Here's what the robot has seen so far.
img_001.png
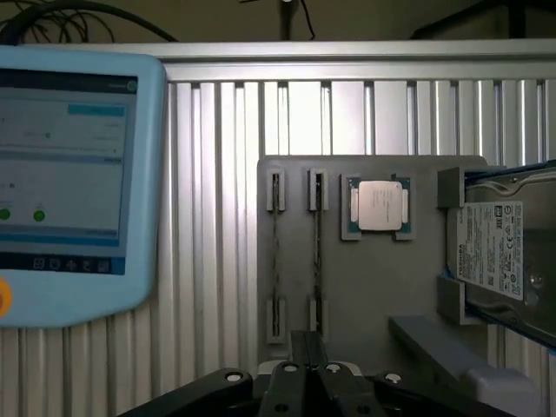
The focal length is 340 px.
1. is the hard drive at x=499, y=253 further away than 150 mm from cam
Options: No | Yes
Yes
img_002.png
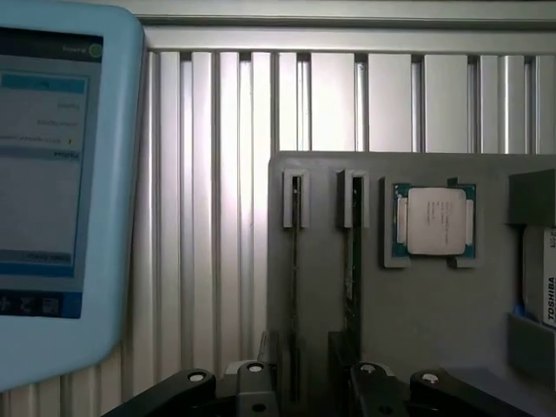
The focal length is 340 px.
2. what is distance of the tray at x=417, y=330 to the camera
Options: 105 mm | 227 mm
227 mm
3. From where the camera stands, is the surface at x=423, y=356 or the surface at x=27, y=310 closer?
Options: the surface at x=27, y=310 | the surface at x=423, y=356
the surface at x=27, y=310
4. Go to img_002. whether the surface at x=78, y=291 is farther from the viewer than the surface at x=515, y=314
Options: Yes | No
No
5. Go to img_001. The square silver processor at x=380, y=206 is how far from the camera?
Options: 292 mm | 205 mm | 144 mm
292 mm
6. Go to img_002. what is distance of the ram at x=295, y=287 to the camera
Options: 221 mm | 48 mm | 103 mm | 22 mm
221 mm
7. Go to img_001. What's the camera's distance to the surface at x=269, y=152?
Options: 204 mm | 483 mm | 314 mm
314 mm
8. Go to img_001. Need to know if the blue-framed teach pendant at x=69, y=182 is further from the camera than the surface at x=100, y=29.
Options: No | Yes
No
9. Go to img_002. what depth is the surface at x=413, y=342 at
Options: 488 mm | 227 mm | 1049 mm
227 mm
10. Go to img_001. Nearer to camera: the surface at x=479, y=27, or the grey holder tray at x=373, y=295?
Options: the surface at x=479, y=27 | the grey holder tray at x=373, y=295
the grey holder tray at x=373, y=295
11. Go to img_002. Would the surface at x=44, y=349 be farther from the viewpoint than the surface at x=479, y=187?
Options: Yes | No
No
